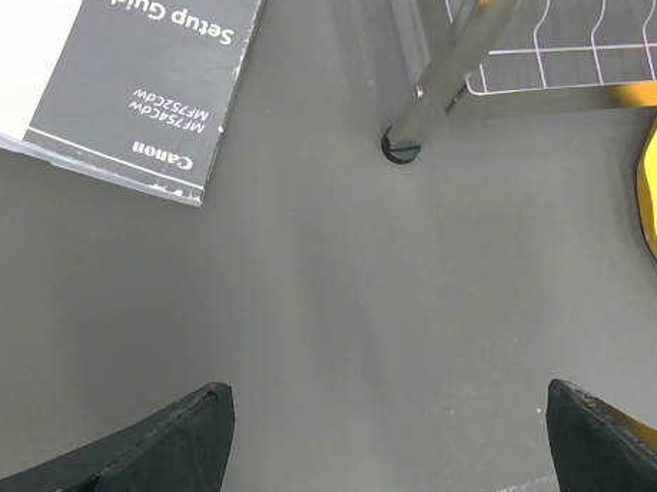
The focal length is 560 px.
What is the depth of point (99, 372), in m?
0.284
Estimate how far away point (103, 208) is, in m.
0.294
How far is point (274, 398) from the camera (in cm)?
30.4
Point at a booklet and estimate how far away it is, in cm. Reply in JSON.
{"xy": [108, 80], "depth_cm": 28.9}
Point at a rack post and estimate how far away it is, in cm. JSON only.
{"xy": [488, 2], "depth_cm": 21.1}
